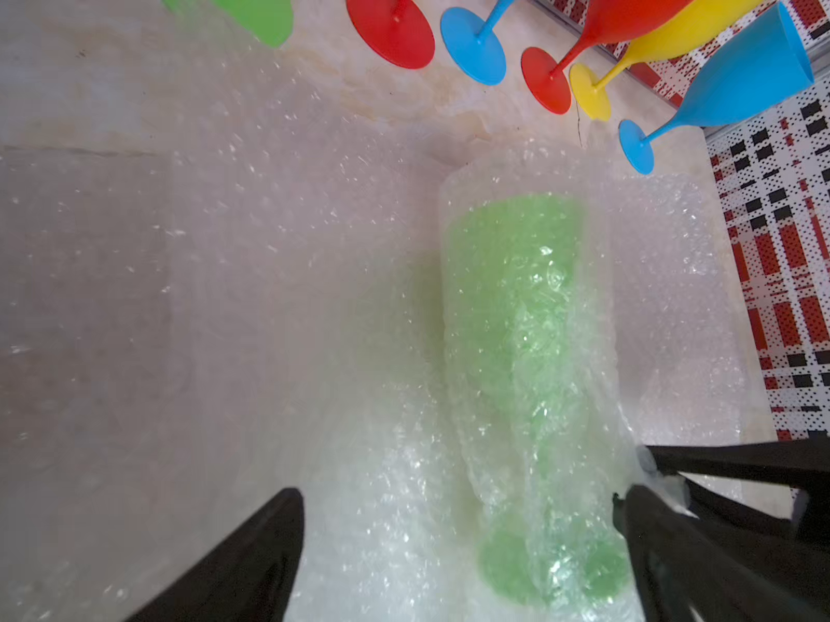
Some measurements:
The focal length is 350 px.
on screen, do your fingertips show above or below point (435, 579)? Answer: above
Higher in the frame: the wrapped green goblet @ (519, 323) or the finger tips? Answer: the wrapped green goblet @ (519, 323)
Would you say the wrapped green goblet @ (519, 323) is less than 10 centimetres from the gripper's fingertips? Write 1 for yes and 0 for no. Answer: 1
